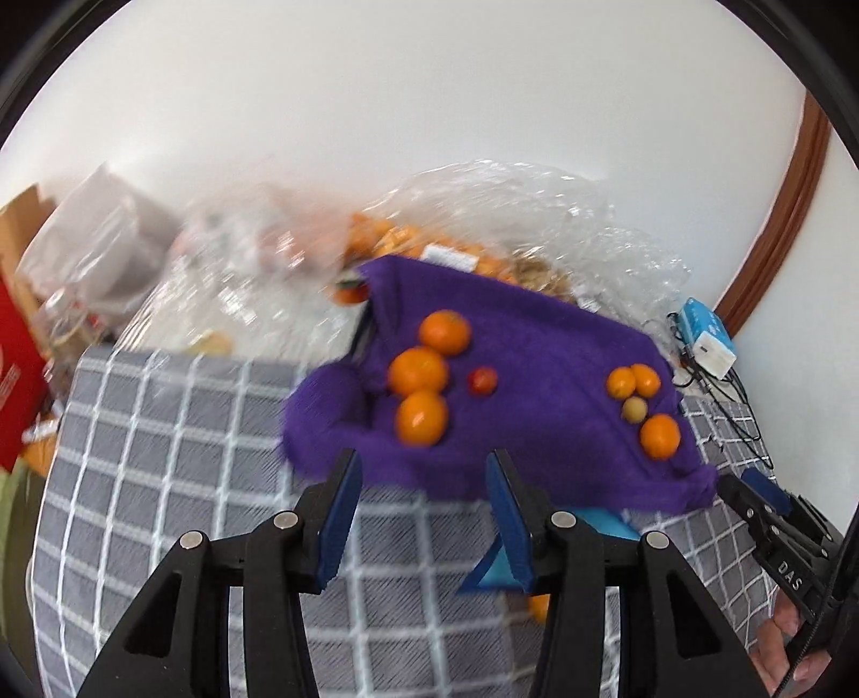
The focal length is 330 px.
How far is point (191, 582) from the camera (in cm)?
4.8
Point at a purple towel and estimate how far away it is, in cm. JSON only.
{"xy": [553, 355], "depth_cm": 31.3}
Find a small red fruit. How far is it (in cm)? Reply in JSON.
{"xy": [481, 379], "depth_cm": 24.8}
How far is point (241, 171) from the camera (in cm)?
33.2
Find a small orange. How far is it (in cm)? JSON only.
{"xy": [422, 415], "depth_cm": 20.3}
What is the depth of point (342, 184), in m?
0.37
